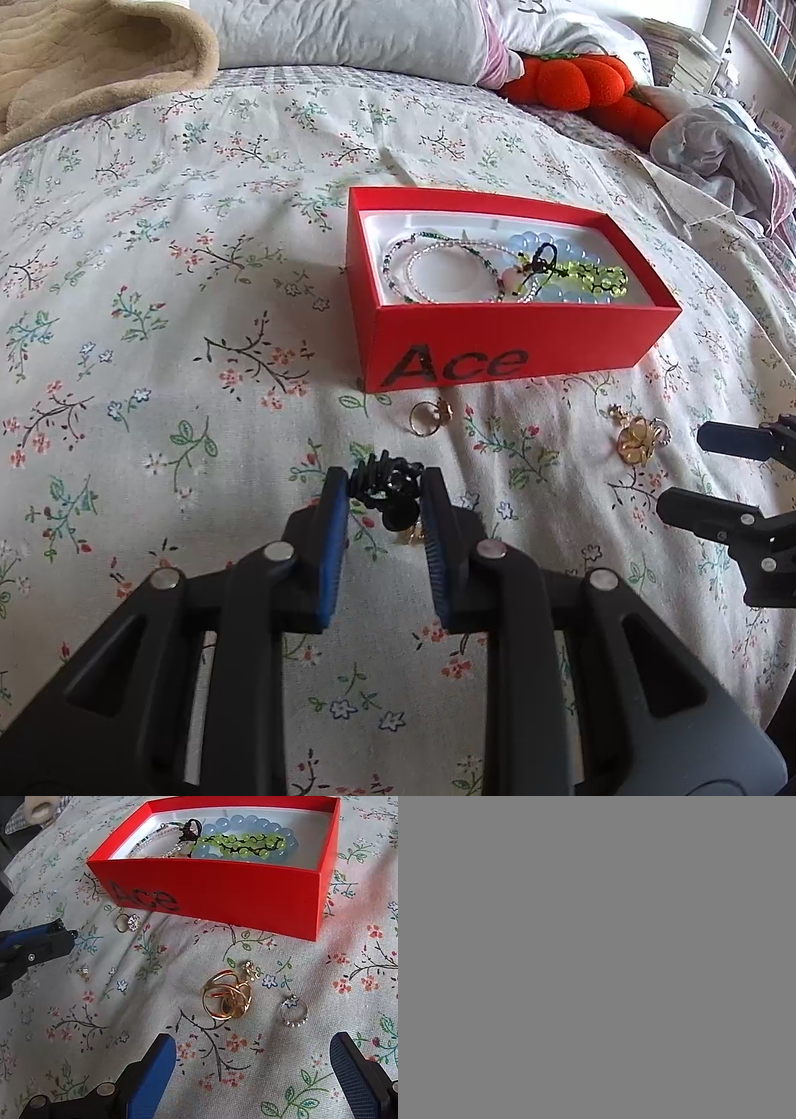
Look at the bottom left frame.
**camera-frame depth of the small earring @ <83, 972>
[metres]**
About 0.203 m.

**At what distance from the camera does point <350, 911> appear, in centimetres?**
About 15.4 cm.

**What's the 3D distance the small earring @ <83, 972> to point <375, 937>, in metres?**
About 0.220 m.

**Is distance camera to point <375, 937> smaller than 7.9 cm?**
No.

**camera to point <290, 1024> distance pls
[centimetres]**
About 13.1 cm.

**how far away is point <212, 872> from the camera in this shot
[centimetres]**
About 13.7 cm.

